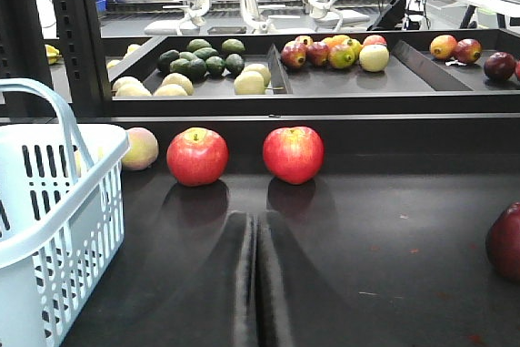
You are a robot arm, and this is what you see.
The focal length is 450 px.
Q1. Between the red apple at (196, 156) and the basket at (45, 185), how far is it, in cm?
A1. roughly 21.3 cm

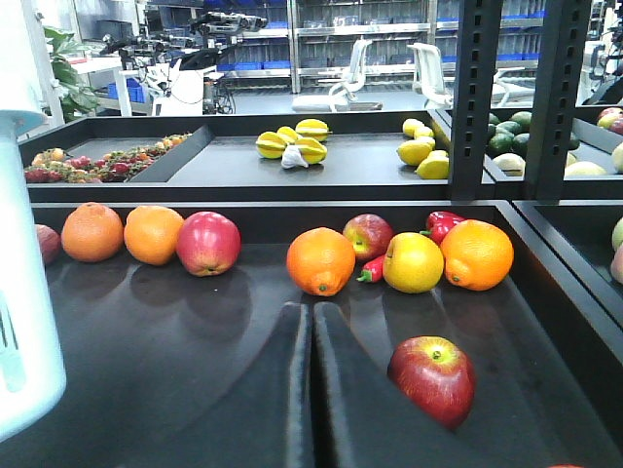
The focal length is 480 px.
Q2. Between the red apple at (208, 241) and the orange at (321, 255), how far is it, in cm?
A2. roughly 17.6 cm

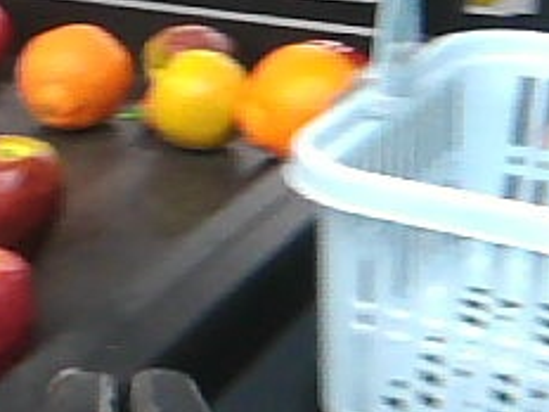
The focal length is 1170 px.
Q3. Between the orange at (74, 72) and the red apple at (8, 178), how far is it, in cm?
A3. roughly 26.3 cm

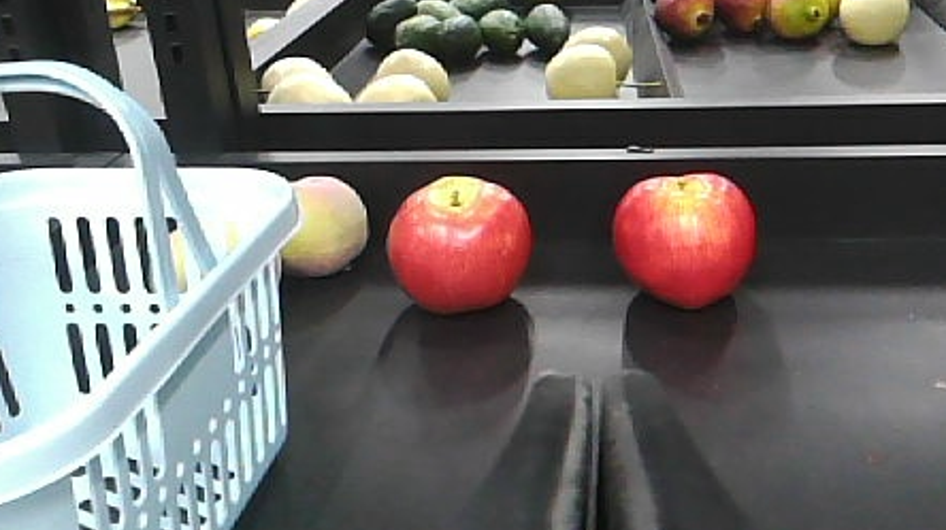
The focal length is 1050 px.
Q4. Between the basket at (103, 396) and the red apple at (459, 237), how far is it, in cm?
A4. roughly 33.8 cm

